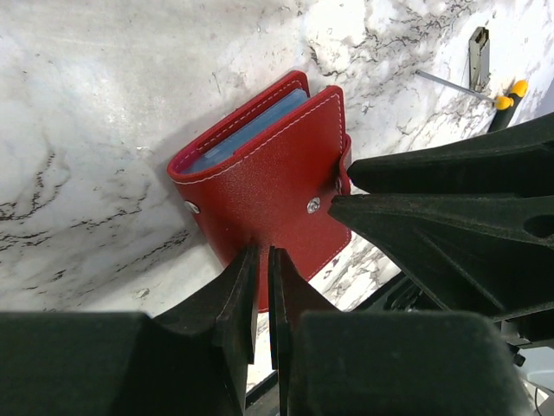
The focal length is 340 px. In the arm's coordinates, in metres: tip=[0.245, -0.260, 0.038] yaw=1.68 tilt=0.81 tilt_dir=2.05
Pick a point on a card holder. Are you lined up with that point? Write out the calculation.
Card holder: at (266, 197)
Spot straight below the gripper: (258, 251)
Error right in the picture ≈ 0.005 m
Error up in the picture ≈ 0.027 m
Picture right, in the arm's axes = (cos(yaw), sin(yaw)) = (cos(1.68), sin(1.68)) = (-0.109, 0.994)
Picture up, in the arm's axes = (-sin(yaw), cos(yaw)) = (-0.994, -0.109)
Move = error right × picture right + error up × picture up = 0.005 × (-0.109, 0.994) + 0.027 × (-0.994, -0.109) = (-0.027, 0.002) m
Target = tip + move = (0.245, -0.260) + (-0.027, 0.002) = (0.218, -0.258) m
Length of the move = √((-0.027)² + 0.002²) = 0.027 m
Lined up (within 0.02 m)? 0.027 ≥ 0.02, so no
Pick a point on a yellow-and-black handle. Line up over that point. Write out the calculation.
Yellow-and-black handle: at (506, 104)
Spot straight below the gripper: (258, 251)
Error right in the picture ≈ 0.358 m
Error up in the picture ≈ -0.012 m (as if seen from straight overhead; perspective puts the point's pixel above the landing spot)
Picture right, in the arm's axes = (cos(yaw), sin(yaw)) = (cos(1.68), sin(1.68)) = (-0.109, 0.994)
Picture up, in the arm's axes = (-sin(yaw), cos(yaw)) = (-0.994, -0.109)
Move = error right × picture right + error up × picture up = 0.358 × (-0.109, 0.994) + (-0.012) × (-0.994, -0.109) = (-0.027, 0.357) m
Target = tip + move = (0.245, -0.260) + (-0.027, 0.357) = (0.218, 0.097) m
Length of the move = √((-0.027)² + 0.357²) = 0.358 m
Lined up before moving (within 0.02 m)? 0.358 ≥ 0.02, so no
